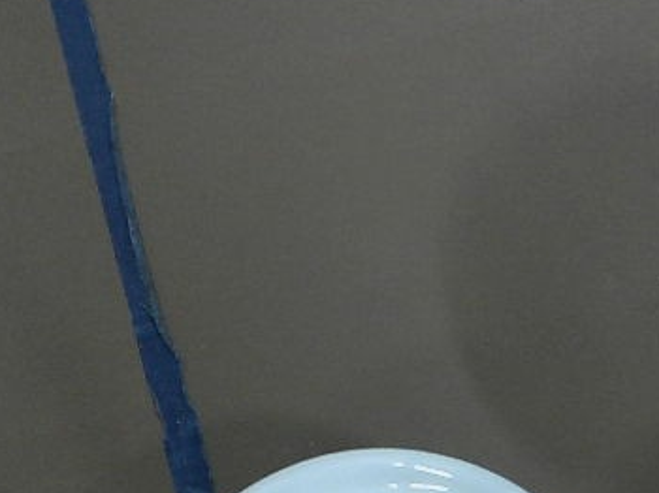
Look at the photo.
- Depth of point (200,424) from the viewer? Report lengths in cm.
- 22.3 centimeters.
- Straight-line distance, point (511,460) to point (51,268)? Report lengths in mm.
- 130 millimeters.
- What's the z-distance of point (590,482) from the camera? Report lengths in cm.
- 22.3 centimeters.
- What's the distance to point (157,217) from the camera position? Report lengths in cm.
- 23.5 centimeters.
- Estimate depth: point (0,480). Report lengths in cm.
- 21.8 centimeters.
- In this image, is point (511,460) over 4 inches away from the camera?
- Yep.
